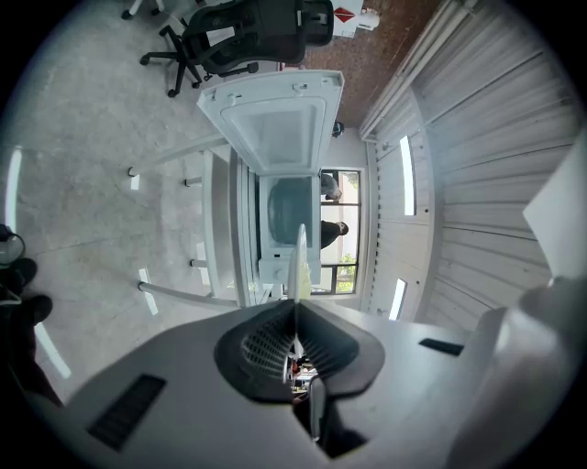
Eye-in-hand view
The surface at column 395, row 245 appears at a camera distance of 85.9 inches.
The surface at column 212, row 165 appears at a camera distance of 17.5 inches.
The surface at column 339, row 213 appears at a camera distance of 121.3 inches.
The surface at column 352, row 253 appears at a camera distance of 122.3 inches.
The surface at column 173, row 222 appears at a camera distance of 29.7 inches.
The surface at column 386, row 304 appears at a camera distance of 90.7 inches.
